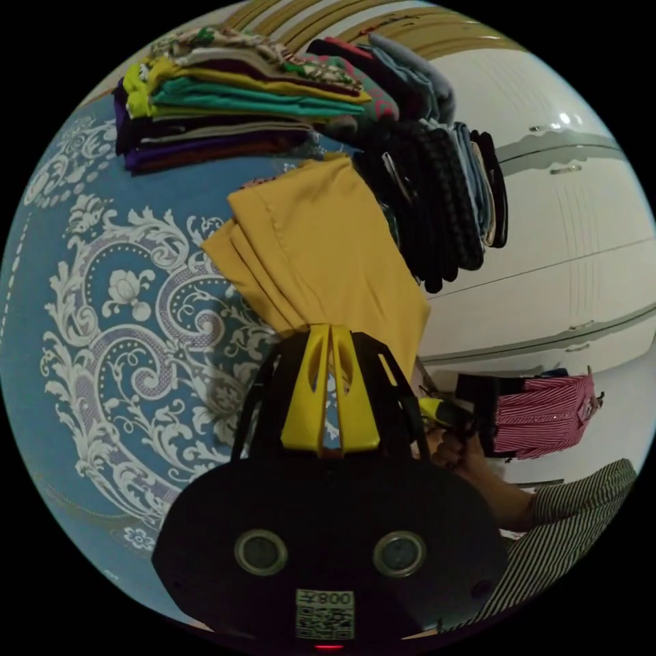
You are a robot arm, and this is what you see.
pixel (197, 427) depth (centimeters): 21
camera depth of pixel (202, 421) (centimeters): 21
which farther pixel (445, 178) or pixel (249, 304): pixel (445, 178)
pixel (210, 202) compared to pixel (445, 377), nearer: pixel (210, 202)
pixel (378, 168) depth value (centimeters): 55
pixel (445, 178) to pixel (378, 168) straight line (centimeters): 25
